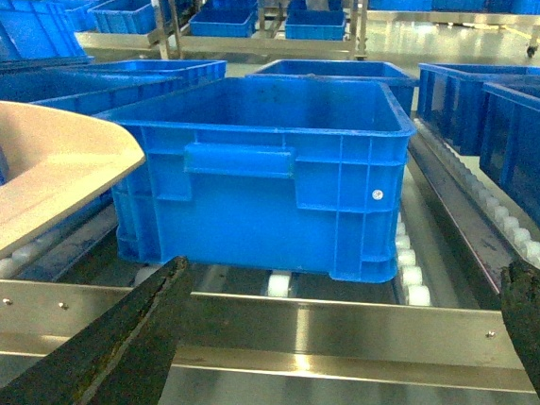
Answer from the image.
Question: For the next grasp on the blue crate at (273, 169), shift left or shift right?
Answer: left

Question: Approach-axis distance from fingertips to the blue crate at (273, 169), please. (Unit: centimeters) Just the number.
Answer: 22.9

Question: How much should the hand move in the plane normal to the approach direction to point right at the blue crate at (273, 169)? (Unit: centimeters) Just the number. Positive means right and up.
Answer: -4.4, -8.9

